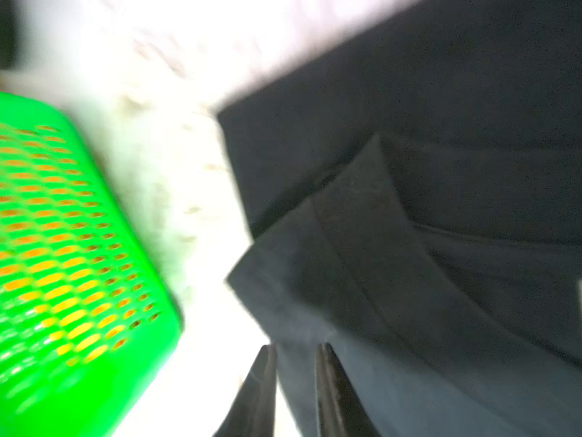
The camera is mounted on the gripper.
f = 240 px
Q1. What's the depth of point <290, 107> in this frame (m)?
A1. About 0.095 m.

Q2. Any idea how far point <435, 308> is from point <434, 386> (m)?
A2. About 0.030 m.

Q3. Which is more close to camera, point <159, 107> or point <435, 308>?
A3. Point <435, 308>.

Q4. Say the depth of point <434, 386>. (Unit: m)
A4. About 0.087 m.

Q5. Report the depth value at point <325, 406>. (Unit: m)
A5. About 0.069 m.

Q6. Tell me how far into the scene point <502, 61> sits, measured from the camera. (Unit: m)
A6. About 0.065 m.

